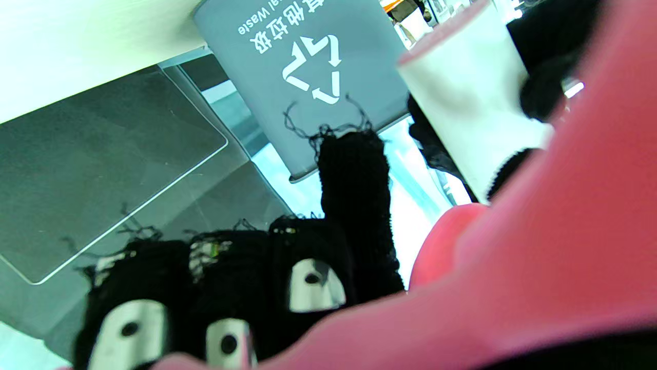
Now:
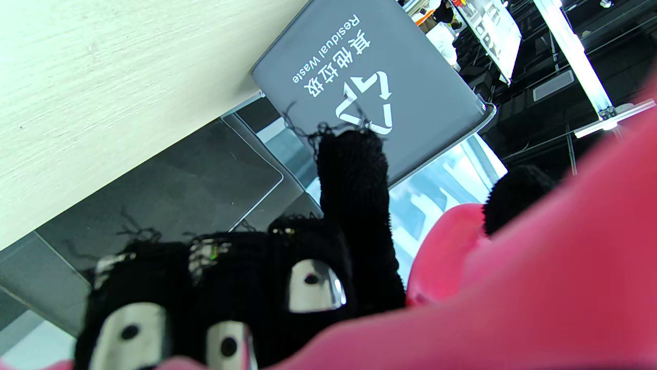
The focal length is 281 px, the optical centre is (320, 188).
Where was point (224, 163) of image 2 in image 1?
[160, 119]
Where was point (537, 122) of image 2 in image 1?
hidden
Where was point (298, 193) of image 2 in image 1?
[243, 161]
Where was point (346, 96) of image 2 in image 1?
[294, 57]
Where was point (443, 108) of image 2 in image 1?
[390, 82]
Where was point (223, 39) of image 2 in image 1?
out of view
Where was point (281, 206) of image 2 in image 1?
[222, 173]
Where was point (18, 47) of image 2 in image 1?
out of view
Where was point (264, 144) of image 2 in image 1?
[209, 104]
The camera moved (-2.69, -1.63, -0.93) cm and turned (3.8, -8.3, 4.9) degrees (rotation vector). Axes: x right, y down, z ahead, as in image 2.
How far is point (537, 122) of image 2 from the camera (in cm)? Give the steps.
Same point in image 1: hidden, so can't triangulate
Depth ≈ 348.1 cm
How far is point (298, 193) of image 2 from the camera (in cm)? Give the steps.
Same point in image 1: (243, 161)
Lens distortion: small
Corrected for the turn = (243, 161) rotated by (-3.8, 8.3, -4.9) degrees = (284, 185)
Disparity in x = 284 - 298 = -14 px
Pixels from centre = 284 - 320 = -36 px
Depth = (focal length * move right - pixels from centre * move ahead) / disparity = (281 * (-2.69) - (-36) * (-0.93)) / (-14) = (-755.89 - 33.48) / (-14) = -789.37 / (-14) = 56.4 cm
